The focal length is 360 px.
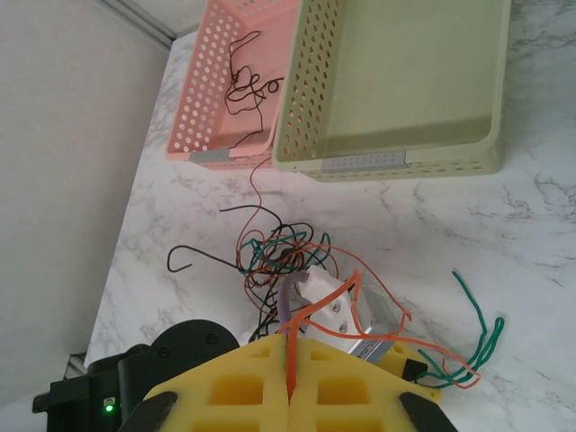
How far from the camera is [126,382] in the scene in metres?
0.190

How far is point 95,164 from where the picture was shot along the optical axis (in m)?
0.735

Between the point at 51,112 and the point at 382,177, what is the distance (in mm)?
644

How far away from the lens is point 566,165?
0.285m

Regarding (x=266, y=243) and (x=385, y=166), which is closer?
(x=385, y=166)

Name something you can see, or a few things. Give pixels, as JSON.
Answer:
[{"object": "orange cable", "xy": [291, 346]}]

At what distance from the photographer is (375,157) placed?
0.979 ft

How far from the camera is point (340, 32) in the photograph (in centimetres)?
45.9

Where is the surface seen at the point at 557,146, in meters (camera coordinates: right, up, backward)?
(0.223, 0.060, -0.291)

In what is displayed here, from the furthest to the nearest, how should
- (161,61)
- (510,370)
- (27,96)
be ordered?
(161,61) → (27,96) → (510,370)

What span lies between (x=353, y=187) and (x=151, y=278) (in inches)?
15.53

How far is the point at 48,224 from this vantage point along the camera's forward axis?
2.208 feet

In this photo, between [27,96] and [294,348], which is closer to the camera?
[294,348]

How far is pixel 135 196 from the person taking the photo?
28.13 inches

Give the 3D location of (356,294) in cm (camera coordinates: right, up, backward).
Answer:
(4.4, -4.9, -22.9)

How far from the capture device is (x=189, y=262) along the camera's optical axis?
21.85 inches

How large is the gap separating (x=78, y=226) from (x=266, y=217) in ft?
1.519

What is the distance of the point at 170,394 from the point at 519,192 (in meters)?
0.326
